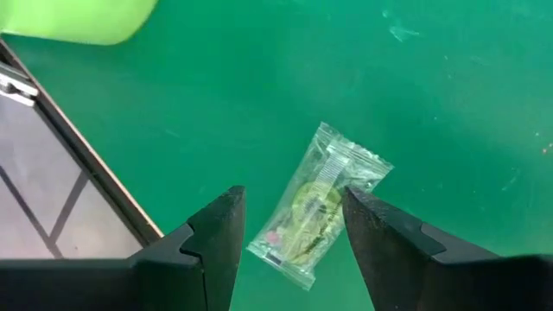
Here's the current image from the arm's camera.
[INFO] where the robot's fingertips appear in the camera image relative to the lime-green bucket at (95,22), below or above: Below
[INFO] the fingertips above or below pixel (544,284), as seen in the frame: Above
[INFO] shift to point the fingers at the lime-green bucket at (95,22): Left 4.5 inches and up 2.8 inches
